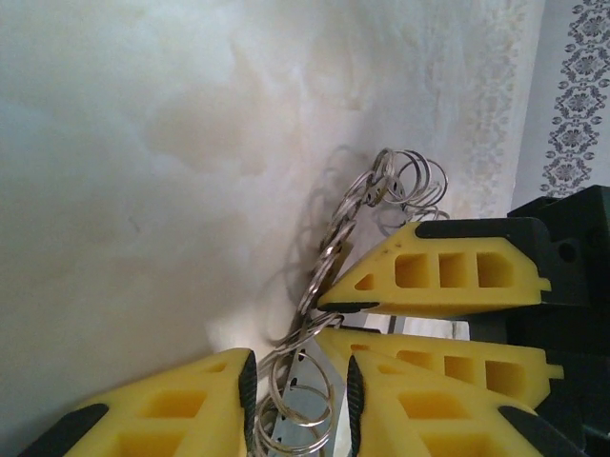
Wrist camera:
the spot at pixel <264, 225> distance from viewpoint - 10 cm
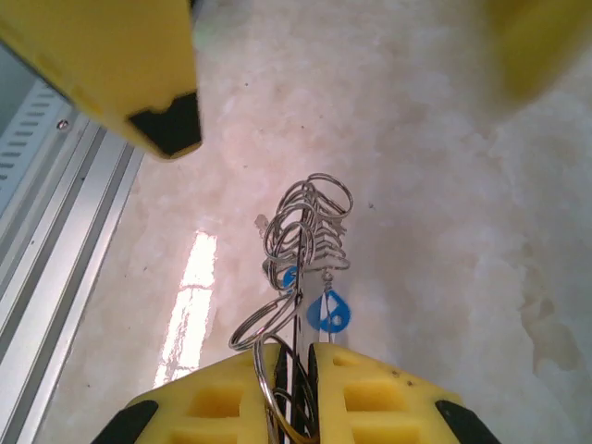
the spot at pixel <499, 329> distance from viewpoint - 21 cm
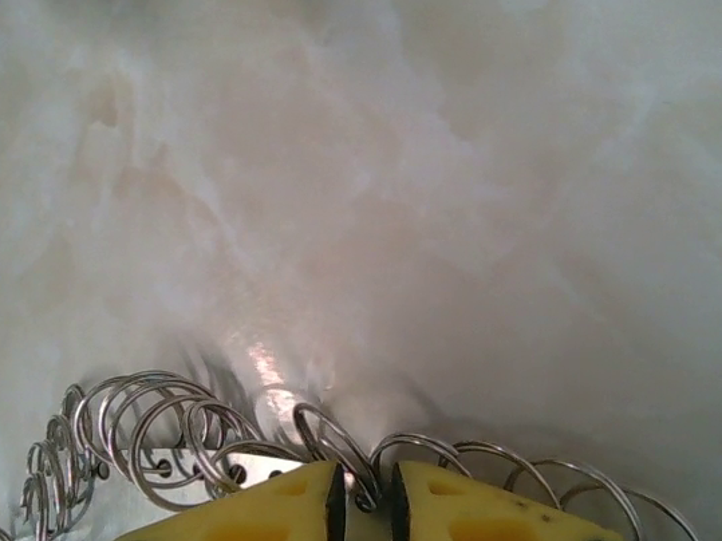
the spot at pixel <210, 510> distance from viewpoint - 7 cm
